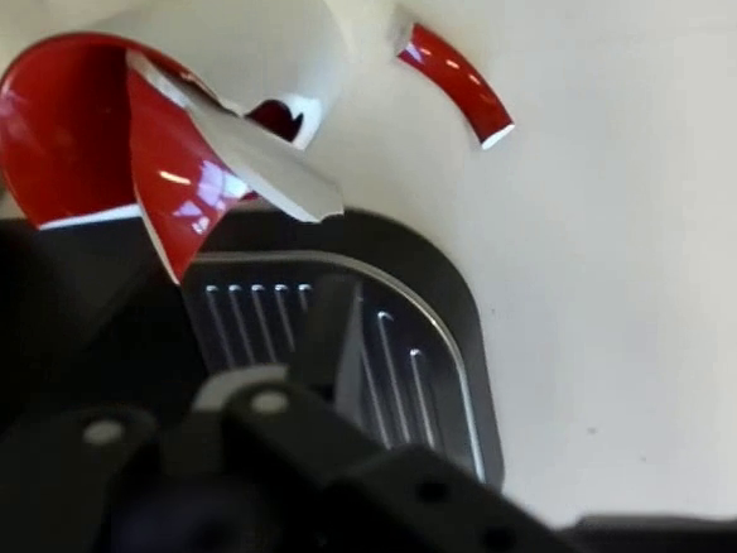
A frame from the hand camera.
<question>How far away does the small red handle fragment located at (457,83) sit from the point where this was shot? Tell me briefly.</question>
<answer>Around 0.351 m.</answer>
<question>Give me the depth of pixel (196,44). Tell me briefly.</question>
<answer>Its depth is about 0.276 m.</answer>
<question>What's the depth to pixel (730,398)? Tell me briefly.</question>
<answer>Looks like 0.399 m.</answer>
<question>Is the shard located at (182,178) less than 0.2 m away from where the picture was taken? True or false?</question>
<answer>false</answer>
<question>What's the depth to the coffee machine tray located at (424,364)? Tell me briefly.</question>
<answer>I'd estimate 0.389 m.</answer>
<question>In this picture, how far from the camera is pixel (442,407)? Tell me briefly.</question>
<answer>Depth: 0.398 m.</answer>
